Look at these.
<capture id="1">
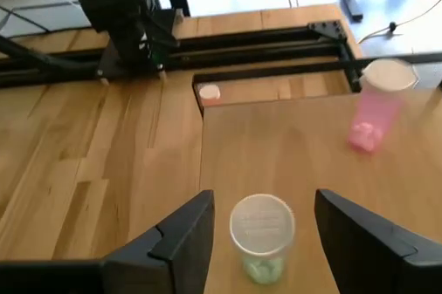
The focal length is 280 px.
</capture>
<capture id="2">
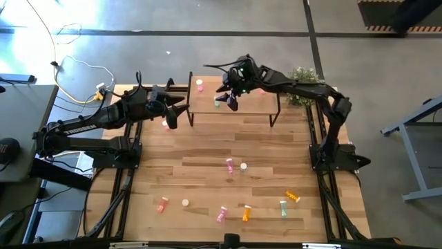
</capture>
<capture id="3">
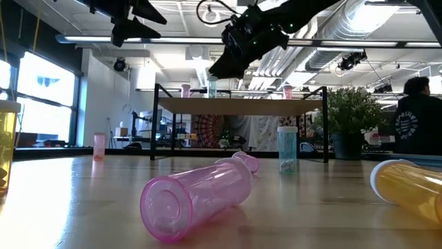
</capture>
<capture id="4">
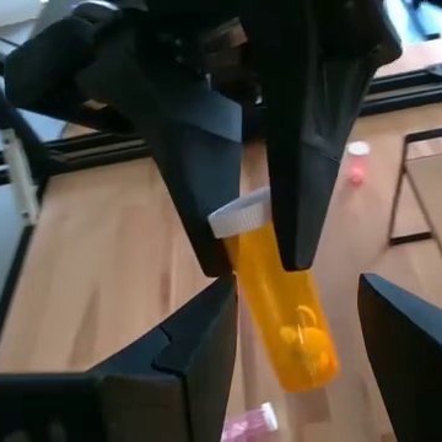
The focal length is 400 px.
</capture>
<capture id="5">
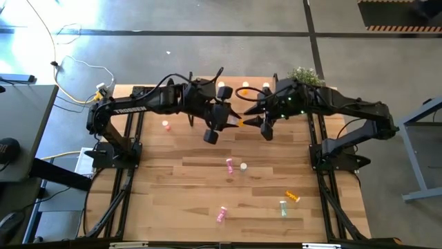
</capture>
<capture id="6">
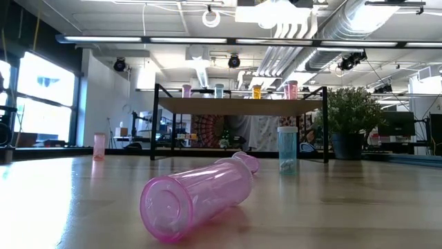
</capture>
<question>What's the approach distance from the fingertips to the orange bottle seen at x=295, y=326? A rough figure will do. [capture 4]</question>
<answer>11 millimeters</answer>
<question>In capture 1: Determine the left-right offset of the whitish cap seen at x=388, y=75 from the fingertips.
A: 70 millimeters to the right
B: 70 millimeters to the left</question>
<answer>A</answer>
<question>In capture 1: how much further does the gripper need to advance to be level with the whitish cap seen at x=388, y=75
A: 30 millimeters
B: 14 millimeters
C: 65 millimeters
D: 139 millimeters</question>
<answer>C</answer>
